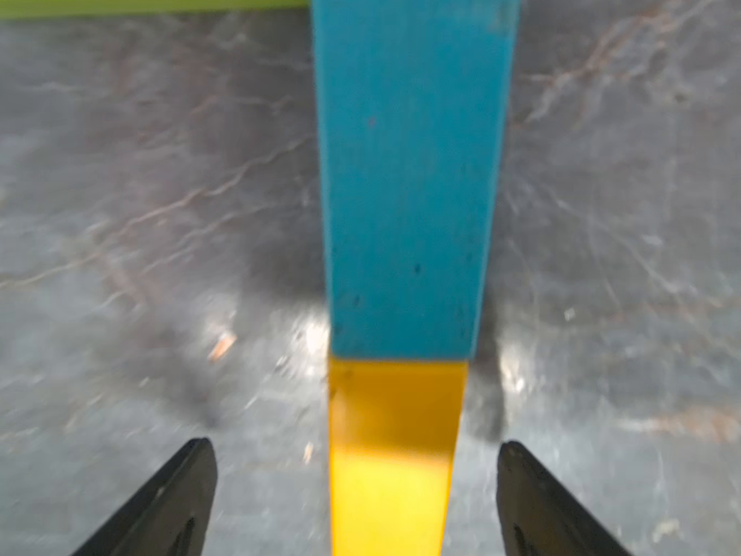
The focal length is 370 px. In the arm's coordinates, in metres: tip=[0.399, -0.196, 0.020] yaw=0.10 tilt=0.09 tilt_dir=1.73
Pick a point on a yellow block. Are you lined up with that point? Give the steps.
Yellow block: pixel (396, 405)
Going straight down, the gripper lands at: (351, 462)
Error right in the image ≈ 0.010 m
Error up in the image ≈ 0.027 m
Image right, in the arm's axes = (cos(yaw), sin(yaw)) = (cos(0.10), sin(0.10)) = (0.995, 0.100)
Image up, in the arm's axes = (-sin(yaw), cos(yaw)) = (-0.100, 0.995)
Move = error right × image right + error up × image up = 0.010 × (0.995, 0.100) + 0.027 × (-0.100, 0.995) = (0.007, 0.028) m
Goal = tip + move = (0.399, -0.196) + (0.007, 0.028) = (0.406, -0.168) m
Distance to move = √(0.007² + 0.028²) = 0.029 m
Lined up (within 0.02 m)? 0.029 ≥ 0.02, so no
